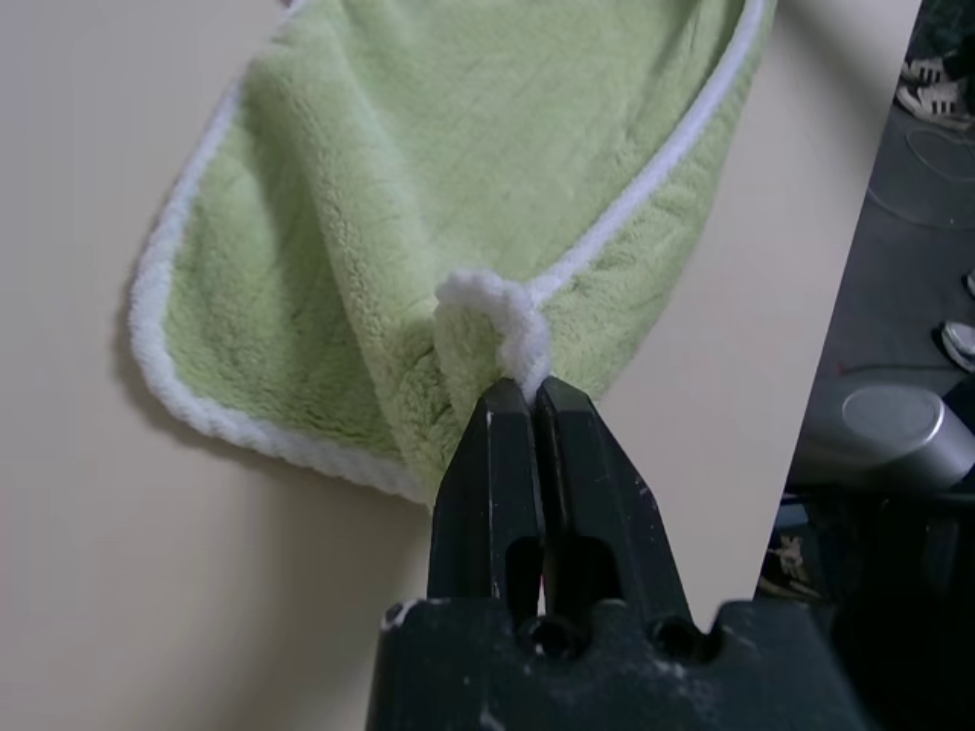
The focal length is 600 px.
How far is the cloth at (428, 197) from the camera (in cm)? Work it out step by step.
Actual span ≈ 17.3 cm
Edge pixels: (212, 125), (674, 279)
Span in pixels = √((674 - 212)² + (279 - 125)²) = 487 px
Distance = focal length · actual span / span in pixels = 600 · 17.3 / 487 = 21.3 cm
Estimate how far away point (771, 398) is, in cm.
23.7
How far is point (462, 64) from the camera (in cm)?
24.8
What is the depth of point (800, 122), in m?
0.33
